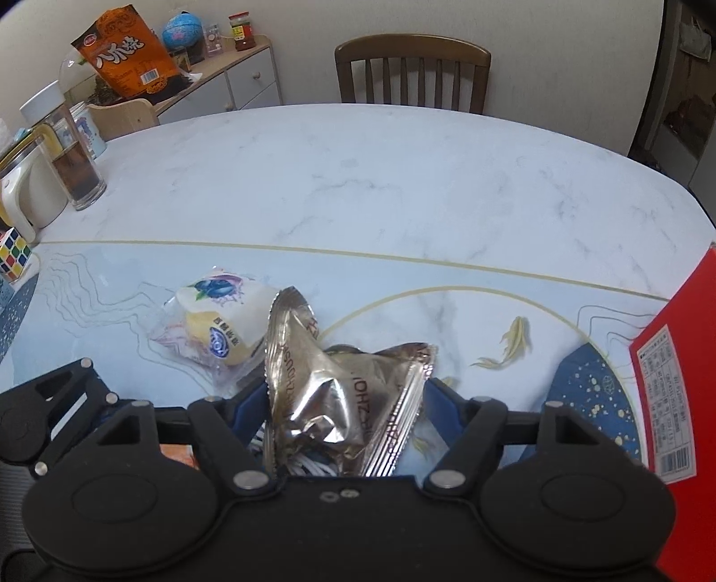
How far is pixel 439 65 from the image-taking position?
771 millimetres

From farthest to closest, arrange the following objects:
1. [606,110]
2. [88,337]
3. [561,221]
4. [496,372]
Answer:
[606,110] → [561,221] → [88,337] → [496,372]

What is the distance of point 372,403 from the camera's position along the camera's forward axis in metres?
0.125

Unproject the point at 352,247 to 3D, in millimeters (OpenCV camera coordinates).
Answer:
(2, -43, 250)

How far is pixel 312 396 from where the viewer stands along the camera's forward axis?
12.1cm

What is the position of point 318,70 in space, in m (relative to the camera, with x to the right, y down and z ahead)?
(-0.101, -0.756, 0.883)

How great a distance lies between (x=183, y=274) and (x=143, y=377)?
0.306 ft

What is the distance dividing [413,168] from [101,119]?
2.185 ft

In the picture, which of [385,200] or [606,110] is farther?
[606,110]

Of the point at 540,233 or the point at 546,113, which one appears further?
the point at 546,113

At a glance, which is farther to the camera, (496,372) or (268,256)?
(268,256)

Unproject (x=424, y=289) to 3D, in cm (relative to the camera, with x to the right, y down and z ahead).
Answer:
(5.0, -1.0, 22.2)

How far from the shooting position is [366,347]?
20.0 centimetres

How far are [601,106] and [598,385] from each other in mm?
1098

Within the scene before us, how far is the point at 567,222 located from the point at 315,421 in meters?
0.279

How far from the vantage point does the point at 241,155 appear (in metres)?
0.358

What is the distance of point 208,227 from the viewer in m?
0.282

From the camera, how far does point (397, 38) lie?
2.290ft

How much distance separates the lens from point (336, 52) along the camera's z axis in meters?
0.715

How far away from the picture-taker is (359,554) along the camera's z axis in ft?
0.130

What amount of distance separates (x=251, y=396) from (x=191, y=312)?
0.272 feet

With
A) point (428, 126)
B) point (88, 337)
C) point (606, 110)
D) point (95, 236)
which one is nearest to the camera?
point (88, 337)

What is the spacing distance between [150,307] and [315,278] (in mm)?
137
